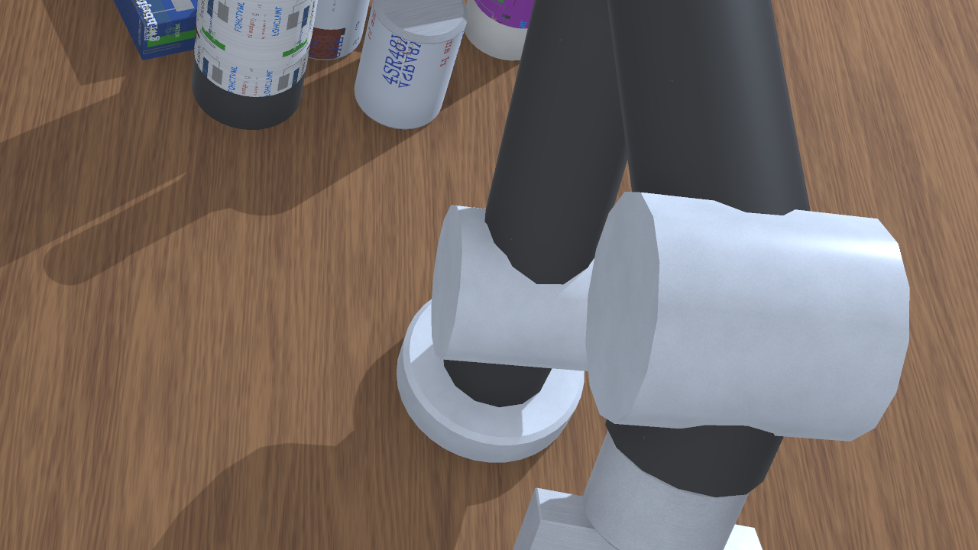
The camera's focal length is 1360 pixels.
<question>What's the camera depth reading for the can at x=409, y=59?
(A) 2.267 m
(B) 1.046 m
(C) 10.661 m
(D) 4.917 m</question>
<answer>B</answer>
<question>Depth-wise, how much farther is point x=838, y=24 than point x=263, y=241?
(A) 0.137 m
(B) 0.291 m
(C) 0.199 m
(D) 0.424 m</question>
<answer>B</answer>
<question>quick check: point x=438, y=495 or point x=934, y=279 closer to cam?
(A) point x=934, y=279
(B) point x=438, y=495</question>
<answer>B</answer>
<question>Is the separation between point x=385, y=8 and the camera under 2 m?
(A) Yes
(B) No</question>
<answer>A</answer>
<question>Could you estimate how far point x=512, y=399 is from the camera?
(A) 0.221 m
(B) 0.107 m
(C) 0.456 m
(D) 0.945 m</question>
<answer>D</answer>
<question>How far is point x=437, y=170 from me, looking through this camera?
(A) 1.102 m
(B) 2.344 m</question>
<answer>A</answer>
